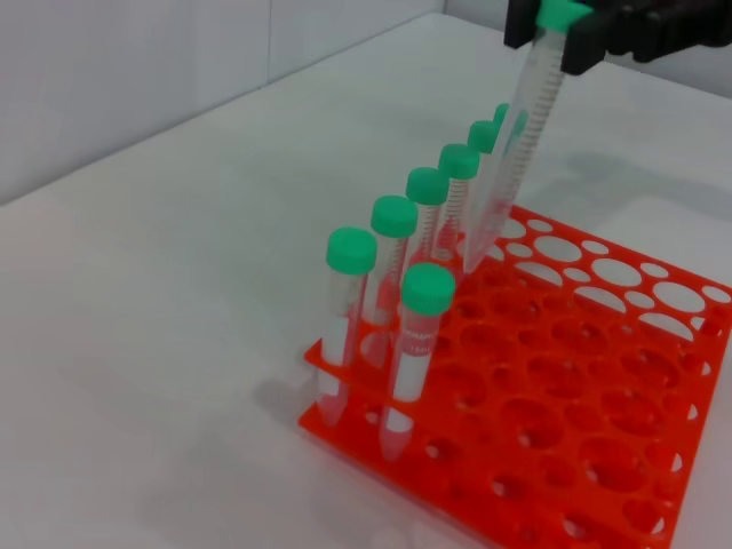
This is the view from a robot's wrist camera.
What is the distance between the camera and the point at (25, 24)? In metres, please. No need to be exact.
0.45
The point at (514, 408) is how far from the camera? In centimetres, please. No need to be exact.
32
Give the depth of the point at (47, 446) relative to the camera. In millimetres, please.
328
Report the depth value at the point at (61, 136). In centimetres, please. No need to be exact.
51
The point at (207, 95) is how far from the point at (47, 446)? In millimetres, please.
385
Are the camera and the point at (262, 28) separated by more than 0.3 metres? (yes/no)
Yes.
